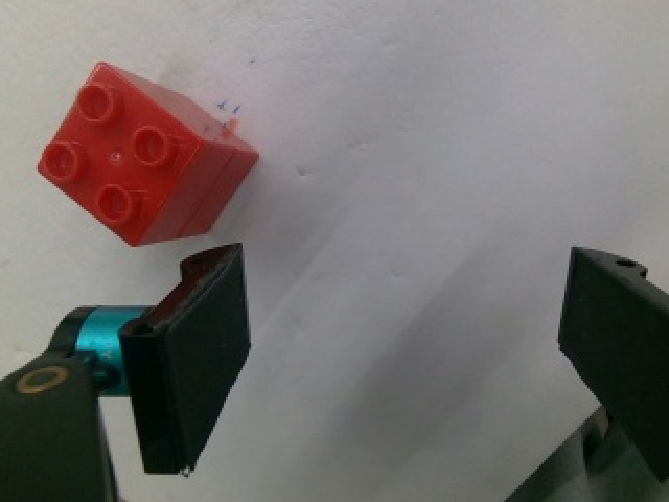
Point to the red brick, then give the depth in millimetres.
(141,151), 104 millimeters
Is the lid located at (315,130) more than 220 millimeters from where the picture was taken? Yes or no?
Not in the image
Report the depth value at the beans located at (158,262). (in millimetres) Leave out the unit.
Not visible
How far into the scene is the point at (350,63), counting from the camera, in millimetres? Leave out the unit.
131
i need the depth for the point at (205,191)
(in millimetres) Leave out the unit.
123
